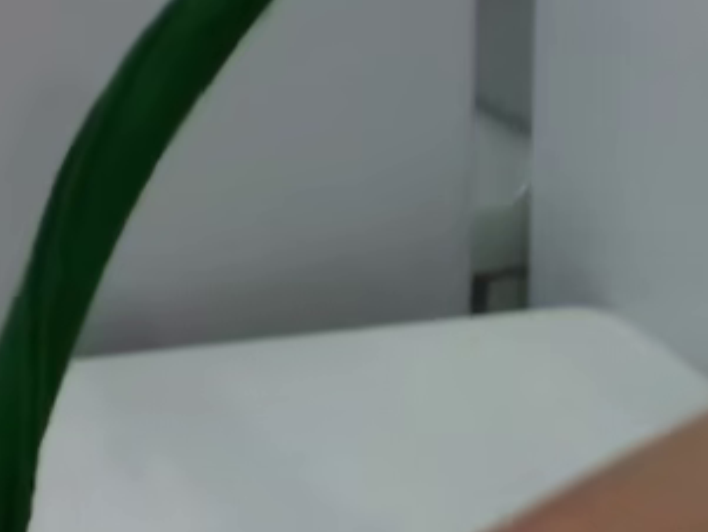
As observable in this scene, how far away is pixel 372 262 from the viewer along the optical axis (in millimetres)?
878

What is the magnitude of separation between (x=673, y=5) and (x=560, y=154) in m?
0.168

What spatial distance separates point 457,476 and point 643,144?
0.243m

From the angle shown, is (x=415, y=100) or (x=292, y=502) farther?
(x=415, y=100)

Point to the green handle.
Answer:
[57,300]

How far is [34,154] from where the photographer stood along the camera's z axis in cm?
78.6

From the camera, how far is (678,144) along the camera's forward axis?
0.775 m

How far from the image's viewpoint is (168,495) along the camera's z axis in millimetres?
651

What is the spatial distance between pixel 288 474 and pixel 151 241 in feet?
0.681

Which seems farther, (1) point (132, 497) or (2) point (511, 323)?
(2) point (511, 323)

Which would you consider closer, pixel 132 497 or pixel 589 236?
pixel 132 497

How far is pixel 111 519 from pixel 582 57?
41.3 centimetres

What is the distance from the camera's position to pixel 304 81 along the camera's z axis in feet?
2.693

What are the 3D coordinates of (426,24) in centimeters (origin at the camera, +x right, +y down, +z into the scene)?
(4.2, -14.0, 83.5)

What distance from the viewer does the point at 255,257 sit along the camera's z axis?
0.849m

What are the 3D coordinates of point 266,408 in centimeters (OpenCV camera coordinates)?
(-4.5, 7.5, 74.5)

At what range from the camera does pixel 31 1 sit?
0.760m

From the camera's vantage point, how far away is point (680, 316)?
803 millimetres
